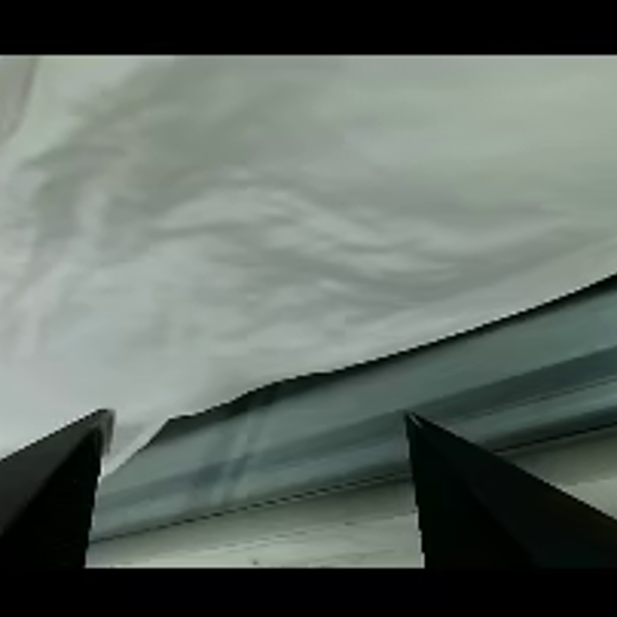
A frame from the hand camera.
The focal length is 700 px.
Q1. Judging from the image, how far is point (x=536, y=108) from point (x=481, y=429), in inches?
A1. Best guess: 3.2in.

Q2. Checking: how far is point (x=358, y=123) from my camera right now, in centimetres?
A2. Depth: 14.6cm.

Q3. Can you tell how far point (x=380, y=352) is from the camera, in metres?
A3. 0.179m or so.

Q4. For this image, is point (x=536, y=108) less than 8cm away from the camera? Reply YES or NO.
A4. NO

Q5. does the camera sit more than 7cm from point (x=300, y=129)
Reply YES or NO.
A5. YES

